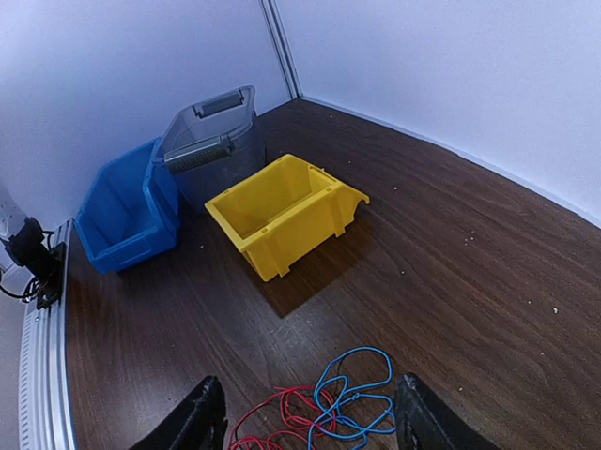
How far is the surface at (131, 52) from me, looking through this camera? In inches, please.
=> That's 24 in.
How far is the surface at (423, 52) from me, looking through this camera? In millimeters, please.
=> About 450 mm from the camera.
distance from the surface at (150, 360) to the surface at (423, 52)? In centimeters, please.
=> That's roughly 61 cm.
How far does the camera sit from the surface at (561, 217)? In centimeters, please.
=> Its depth is about 33 cm.
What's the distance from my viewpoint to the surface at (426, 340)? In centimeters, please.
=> I'd say 28 cm.
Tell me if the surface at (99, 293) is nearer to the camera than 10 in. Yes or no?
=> no
